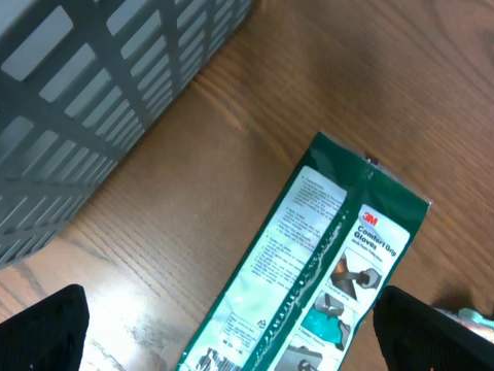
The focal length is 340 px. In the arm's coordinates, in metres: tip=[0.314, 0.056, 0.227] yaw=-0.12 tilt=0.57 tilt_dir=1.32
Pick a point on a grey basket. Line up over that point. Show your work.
Grey basket: at (26, 122)
Going straight down, the gripper lands at: (208, 247)
Error right in the image ≈ -0.074 m
Error up in the image ≈ 0.061 m
Image right, in the arm's axes = (cos(yaw), sin(yaw)) = (cos(-0.12), sin(-0.12)) = (0.993, -0.120)
Image up, in the arm's axes = (-sin(yaw), cos(yaw)) = (0.120, 0.993)
Move = error right · image right + error up · image up = -0.074 · (0.993, -0.120) + 0.061 · (0.120, 0.993) = (-0.066, 0.069) m
Goal = tip + move = (0.314, 0.056) + (-0.066, 0.069) = (0.248, 0.125) m
Length of the move = √((-0.066)² + 0.069²) = 0.095 m
Lined up before moving (within 0.02 m)? 0.095 ≥ 0.02, so no
